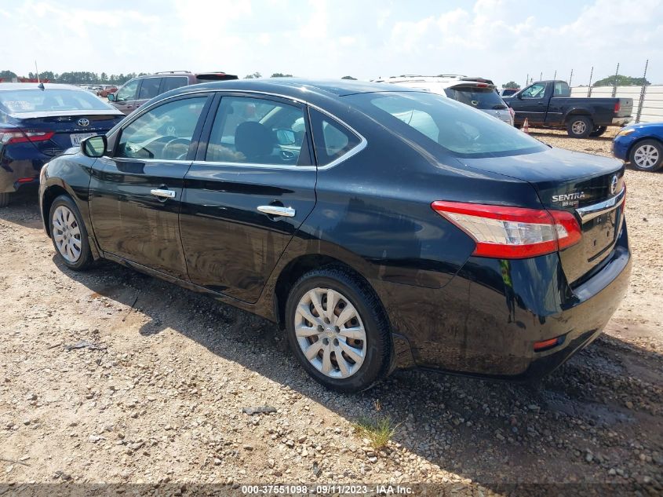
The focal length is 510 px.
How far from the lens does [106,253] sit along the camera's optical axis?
4.31 meters

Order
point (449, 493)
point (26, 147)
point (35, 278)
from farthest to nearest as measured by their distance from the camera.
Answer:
point (26, 147) → point (35, 278) → point (449, 493)

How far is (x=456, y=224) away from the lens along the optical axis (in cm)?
233

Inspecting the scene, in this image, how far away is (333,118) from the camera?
113 inches

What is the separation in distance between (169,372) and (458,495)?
1.89 m

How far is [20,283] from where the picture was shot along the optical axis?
461 cm

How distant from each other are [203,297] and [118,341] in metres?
0.86

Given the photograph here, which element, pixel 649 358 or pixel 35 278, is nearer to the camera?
pixel 649 358

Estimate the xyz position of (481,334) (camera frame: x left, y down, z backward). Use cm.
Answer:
(-69, 39, -236)

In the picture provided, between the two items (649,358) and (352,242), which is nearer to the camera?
(352,242)

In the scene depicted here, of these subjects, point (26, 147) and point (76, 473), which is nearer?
point (76, 473)

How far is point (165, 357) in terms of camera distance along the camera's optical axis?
341 cm

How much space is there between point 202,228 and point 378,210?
4.43 feet

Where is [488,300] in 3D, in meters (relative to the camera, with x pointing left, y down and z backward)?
(-0.70, 0.23, -2.29)

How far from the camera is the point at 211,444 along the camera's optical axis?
8.55 ft

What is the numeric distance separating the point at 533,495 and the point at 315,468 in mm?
980

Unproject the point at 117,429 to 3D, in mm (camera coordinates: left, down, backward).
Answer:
(1135, 956, -2715)

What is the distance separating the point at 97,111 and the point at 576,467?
7.33 metres

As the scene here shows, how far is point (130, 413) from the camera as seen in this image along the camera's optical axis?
2840 mm

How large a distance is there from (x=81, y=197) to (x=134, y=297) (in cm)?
95

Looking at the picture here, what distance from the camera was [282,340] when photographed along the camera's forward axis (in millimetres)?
3621

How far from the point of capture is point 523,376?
2391mm

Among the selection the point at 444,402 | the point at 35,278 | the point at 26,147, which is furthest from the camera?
the point at 26,147
